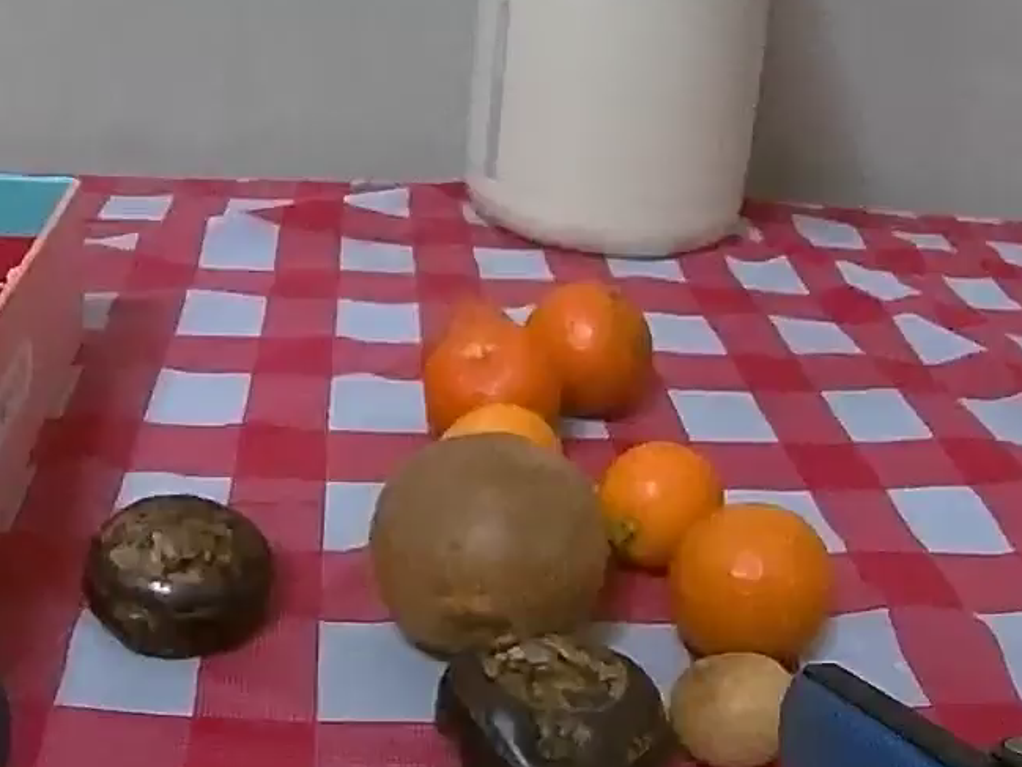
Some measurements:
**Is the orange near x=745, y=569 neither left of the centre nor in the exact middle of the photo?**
yes

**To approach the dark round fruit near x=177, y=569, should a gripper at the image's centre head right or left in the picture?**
left

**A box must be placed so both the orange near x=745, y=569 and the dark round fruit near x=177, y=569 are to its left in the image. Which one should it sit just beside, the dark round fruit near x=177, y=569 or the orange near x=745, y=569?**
the orange

